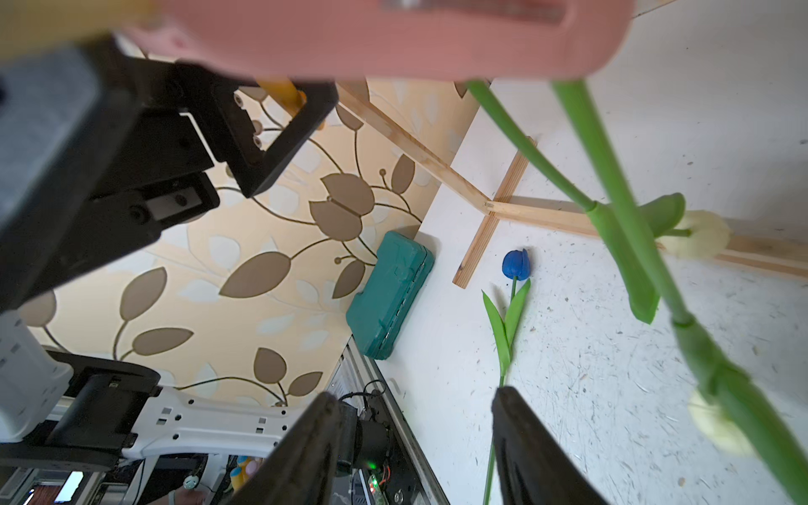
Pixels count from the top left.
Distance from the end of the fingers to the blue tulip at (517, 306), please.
317 millimetres.
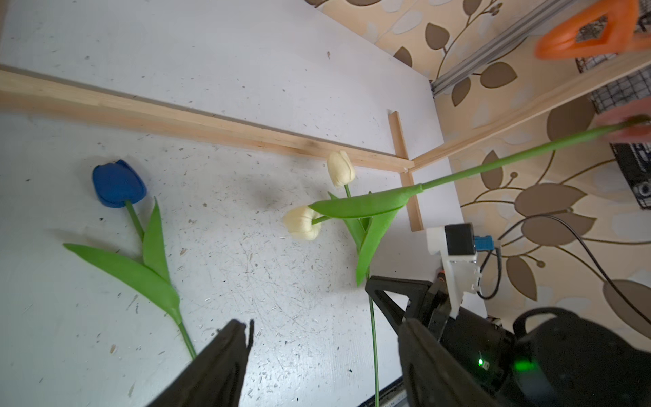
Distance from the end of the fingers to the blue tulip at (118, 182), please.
237 millimetres.
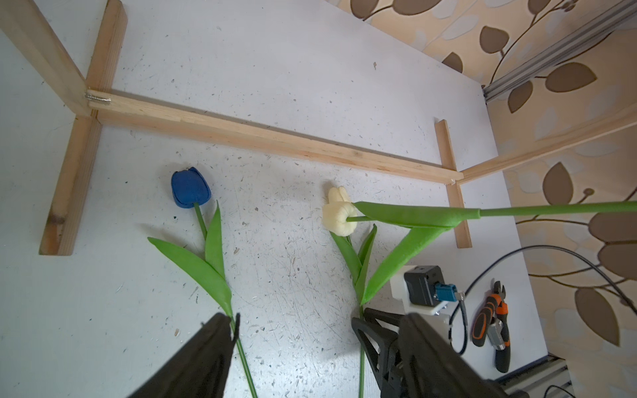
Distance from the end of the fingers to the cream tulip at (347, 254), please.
242 millimetres.
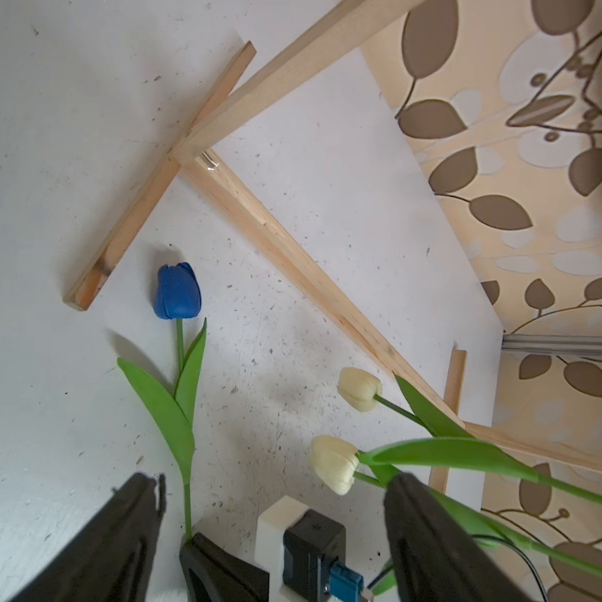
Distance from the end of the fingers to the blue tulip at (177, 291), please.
187 millimetres.
